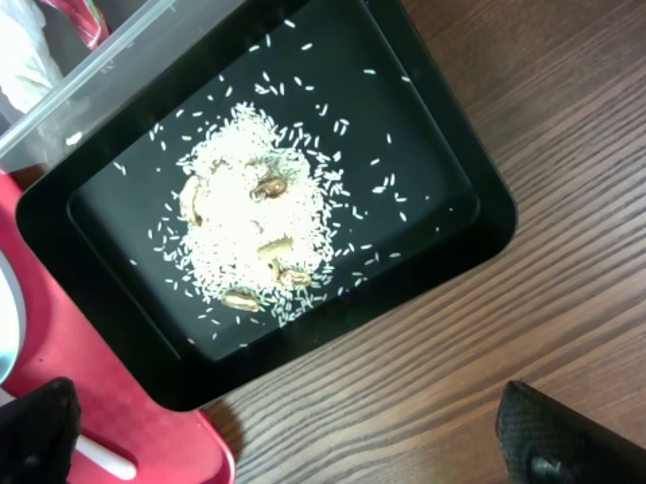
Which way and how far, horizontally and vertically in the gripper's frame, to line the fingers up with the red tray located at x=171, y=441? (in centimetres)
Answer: 10.0 left and 23.8 down
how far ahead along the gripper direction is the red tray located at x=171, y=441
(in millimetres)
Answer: 193
